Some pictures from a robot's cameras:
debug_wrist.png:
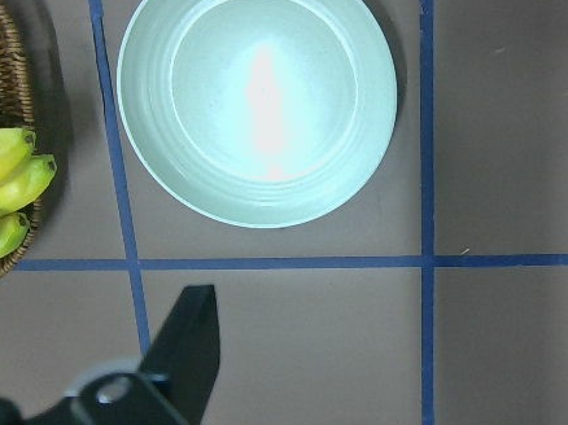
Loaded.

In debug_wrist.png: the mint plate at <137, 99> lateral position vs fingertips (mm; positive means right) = -174
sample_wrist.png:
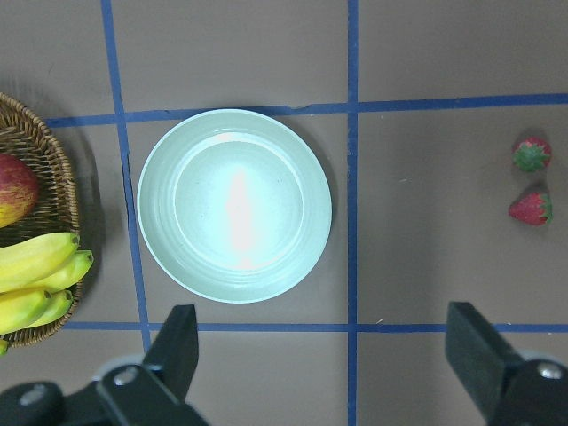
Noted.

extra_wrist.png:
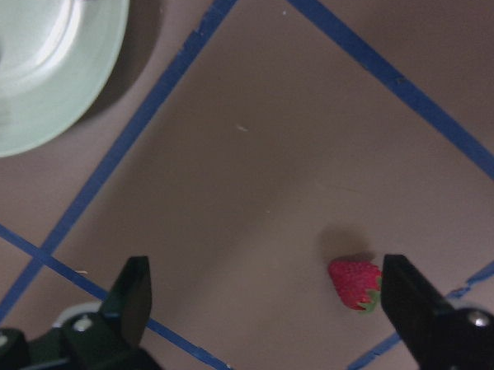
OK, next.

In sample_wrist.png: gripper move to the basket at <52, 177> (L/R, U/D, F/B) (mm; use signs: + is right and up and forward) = [-271, 17, 283]
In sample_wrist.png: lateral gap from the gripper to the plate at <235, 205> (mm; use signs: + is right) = -76
